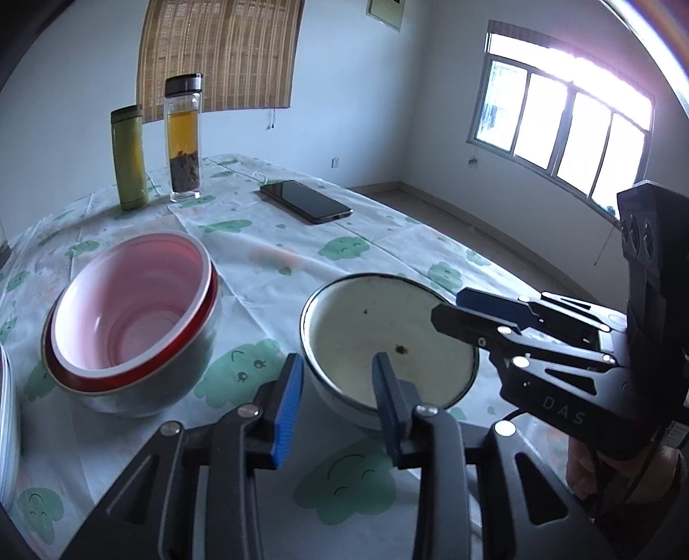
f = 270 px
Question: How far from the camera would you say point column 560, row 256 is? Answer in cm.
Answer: Roughly 216.3 cm

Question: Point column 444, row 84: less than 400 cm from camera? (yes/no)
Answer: Yes

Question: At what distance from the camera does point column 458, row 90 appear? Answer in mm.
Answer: Roughly 2123 mm

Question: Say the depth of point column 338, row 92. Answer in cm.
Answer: Roughly 186.3 cm

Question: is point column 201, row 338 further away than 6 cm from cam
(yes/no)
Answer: Yes

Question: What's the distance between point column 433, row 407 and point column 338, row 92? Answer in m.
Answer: Roughly 2.573 m

